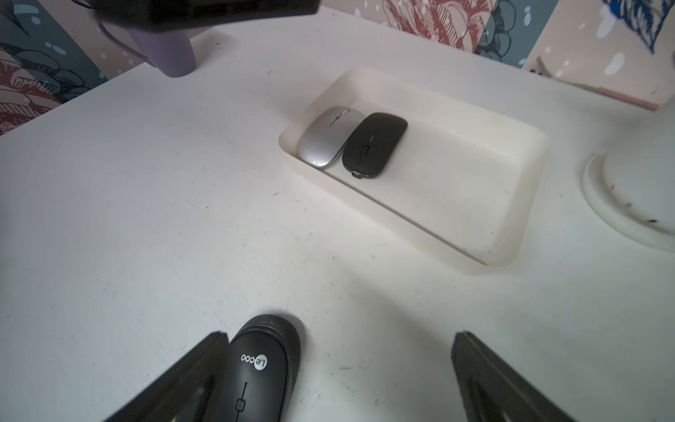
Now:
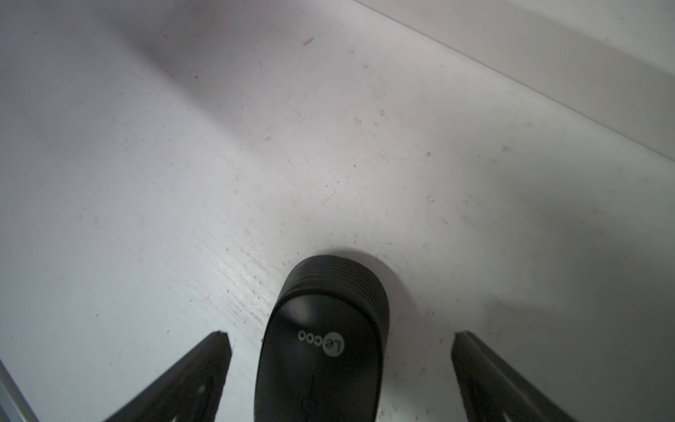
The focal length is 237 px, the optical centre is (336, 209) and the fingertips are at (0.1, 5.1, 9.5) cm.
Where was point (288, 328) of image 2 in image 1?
[237, 354]
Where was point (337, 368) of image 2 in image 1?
[260, 377]
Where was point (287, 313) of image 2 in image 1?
[237, 345]
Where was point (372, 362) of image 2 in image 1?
[281, 373]
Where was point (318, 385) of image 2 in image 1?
[248, 389]
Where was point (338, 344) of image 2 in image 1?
[263, 361]
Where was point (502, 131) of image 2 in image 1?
[371, 247]
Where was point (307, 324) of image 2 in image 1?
[247, 350]
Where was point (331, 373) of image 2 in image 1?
[257, 380]
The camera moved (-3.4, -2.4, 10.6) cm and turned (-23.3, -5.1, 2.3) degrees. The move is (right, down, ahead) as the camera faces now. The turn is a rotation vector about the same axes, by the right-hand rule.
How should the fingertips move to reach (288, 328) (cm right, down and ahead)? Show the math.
Same point in image 1: (237, 354)
Lens distortion: small
Corrected for the turn = (237, 354) rotated by (23.3, 5.1, -2.3) degrees = (276, 243)
Parallax in y = 243 − 328 = -85 px
Pixels from centre = 243 − 209 = 34 px
Depth = (focal length × move down − pixels from centre × move ahead) ÷ parallax = (237 × (-2.4) − 34 × 10.6) ÷ (-85) = (-568.8 − 360.4) ÷ (-85) = -929.2 ÷ (-85) = 10.9 cm
Right of the camera ≈ -2.2 cm
Down from the camera ≈ 5.1 cm
From the fingertips = (right, down, depth) − fingertips = (-2.2, 5.1, 10.9) − (0.1, 5.1, 9.5) = (-2.3, 0.0, 1.4) cm
Would closing now pinch that exact spot? maybe
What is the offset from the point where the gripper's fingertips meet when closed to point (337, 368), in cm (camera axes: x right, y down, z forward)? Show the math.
Same point in image 1: (260, 377)
Lens distortion: small
Corrected for the turn = (260, 377) rotated by (23.3, 5.1, -2.3) degrees = (297, 259)
Parallax in y = 259 − 368 = -109 px
Pixels from centre = 259 − 209 = 50 px
Depth = (focal length × move down − pixels from centre × move ahead) ÷ parallax = (237 × (-2.4) − 50 × 10.6) ÷ (-109) = (-568.8 − 530) ÷ (-109) = -1098.8 ÷ (-109) = 10.1 cm
Right of the camera ≈ 0.0 cm
Down from the camera ≈ 6.3 cm
From the fingertips = (right, down, depth) − fingertips = (0.0, 6.3, 10.1) − (0.1, 5.1, 9.5) = (-0.1, 1.2, 0.6) cm
Would closing now pinch that exact spot? maybe
